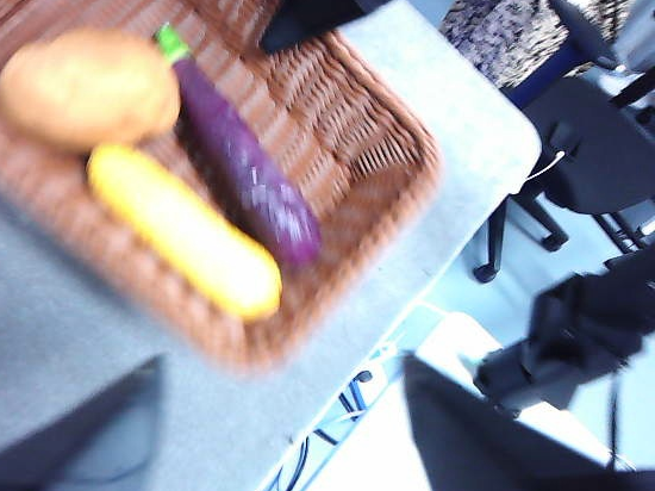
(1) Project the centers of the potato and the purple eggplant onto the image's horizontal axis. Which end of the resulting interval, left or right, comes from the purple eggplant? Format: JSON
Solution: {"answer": "right"}
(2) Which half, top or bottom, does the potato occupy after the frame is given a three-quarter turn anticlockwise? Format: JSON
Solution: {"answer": "top"}
